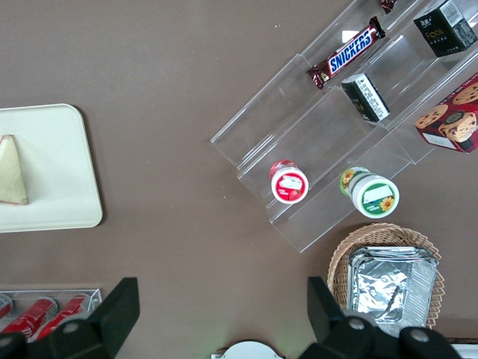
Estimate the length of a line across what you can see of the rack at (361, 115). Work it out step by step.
Real size ≈ 28.0 cm
Opposite edges: (302, 52), (407, 165)
Size in pixels = √((407 - 302)² + (165 - 52)²) = 154 px
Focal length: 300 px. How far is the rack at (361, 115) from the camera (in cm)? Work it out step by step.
Depth = focal length · real size / size in pixels = 300 · 28.0 / 154 = 54.5 cm
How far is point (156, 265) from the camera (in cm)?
67.1
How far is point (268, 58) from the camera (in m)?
0.549
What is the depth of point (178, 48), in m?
0.546
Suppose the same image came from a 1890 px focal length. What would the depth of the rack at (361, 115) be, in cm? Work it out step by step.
Depth = focal length · real size / size in pixels = 1890 · 28.0 / 154 = 343.6 cm
